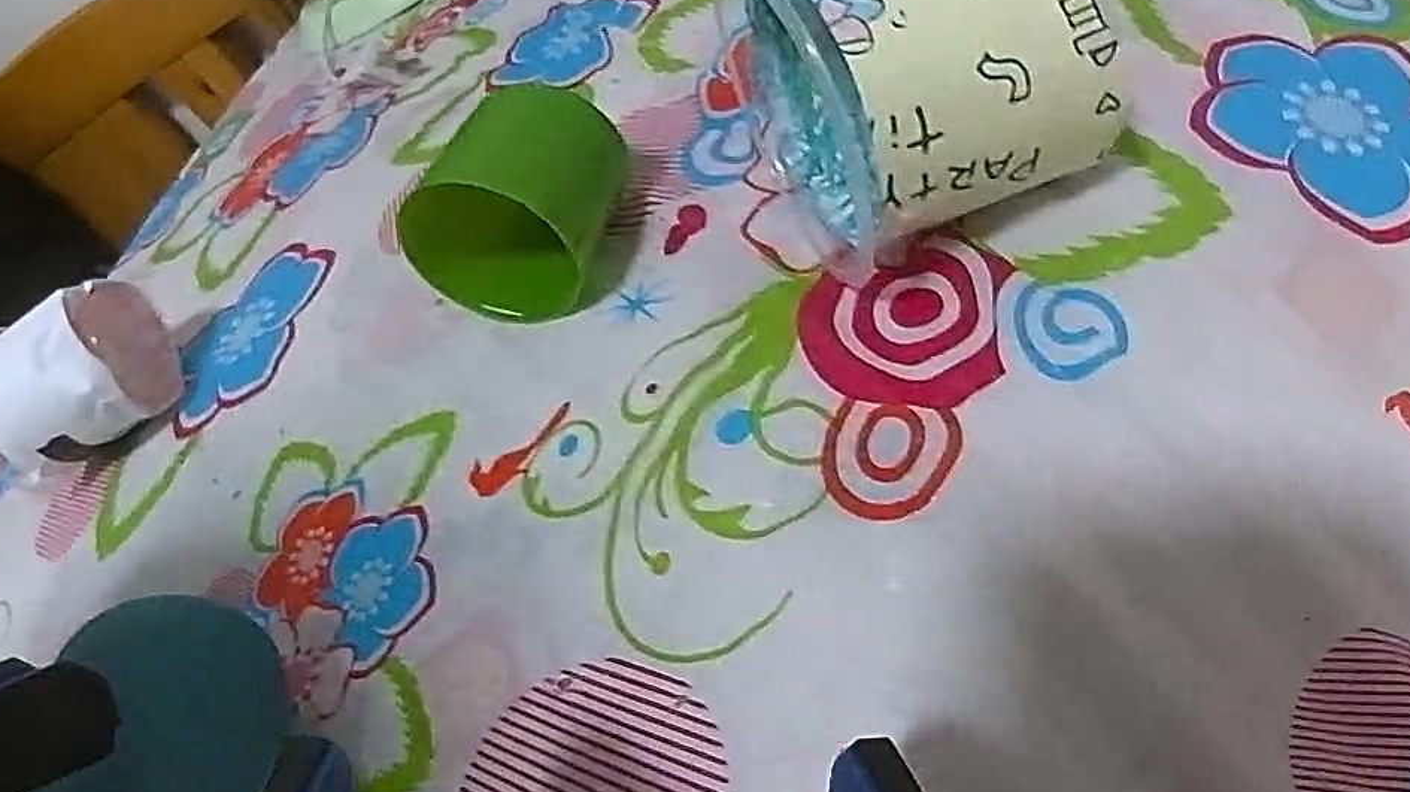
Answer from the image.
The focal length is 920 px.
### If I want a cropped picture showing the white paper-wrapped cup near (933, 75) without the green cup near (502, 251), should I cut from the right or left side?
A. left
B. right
A.

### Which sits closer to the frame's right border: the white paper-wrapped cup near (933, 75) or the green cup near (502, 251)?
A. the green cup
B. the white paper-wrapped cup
B.

